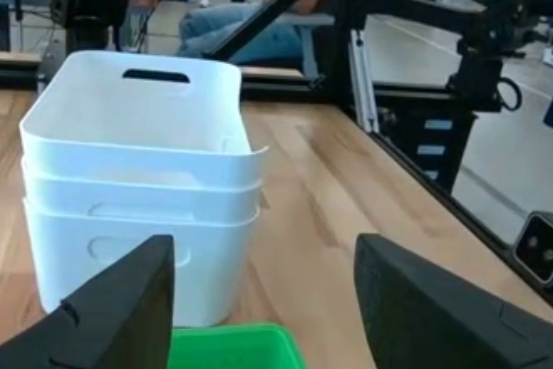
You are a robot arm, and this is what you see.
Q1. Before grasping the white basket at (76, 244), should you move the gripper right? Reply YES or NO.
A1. NO

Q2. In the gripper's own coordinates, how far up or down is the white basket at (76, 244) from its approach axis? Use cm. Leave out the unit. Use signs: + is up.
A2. -8.8

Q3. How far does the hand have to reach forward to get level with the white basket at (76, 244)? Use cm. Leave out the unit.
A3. 17.4

